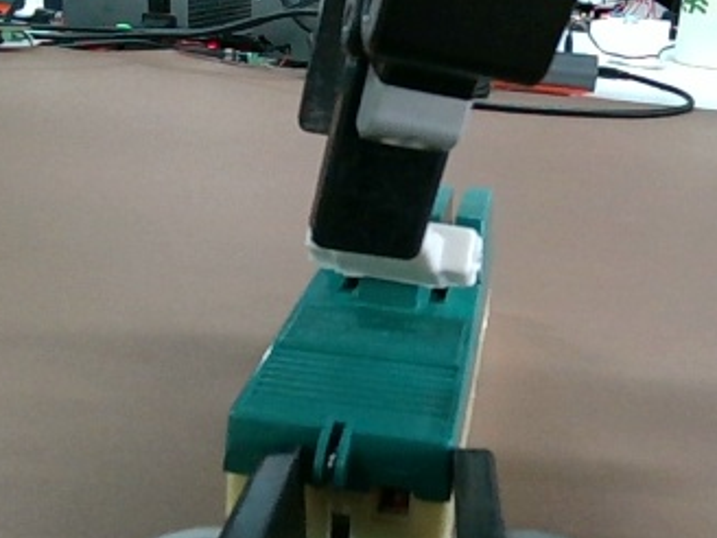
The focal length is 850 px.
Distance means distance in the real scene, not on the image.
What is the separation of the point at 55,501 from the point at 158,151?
287 mm

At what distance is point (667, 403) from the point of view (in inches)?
8.97

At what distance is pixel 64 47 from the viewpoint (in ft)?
2.40

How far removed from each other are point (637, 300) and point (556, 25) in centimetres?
17.8

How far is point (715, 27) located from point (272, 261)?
2.585 feet

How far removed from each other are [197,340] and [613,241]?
0.594 ft

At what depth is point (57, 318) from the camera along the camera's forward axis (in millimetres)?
265

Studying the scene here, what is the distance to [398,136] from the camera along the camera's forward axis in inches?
6.08

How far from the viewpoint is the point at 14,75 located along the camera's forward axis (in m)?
0.62

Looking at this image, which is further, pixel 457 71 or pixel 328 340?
pixel 328 340

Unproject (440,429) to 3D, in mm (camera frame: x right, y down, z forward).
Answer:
(16, 30, 160)

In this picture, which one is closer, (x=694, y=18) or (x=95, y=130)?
(x=95, y=130)

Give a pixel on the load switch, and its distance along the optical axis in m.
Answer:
[372,383], 0.175 m

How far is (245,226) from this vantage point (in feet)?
1.14

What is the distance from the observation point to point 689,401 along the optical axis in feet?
0.75

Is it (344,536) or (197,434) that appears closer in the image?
(344,536)

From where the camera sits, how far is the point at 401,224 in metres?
0.17

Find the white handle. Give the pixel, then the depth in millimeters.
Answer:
(436, 254), 183 millimeters

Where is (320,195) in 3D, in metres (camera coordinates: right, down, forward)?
(-0.008, -0.015, 0.175)
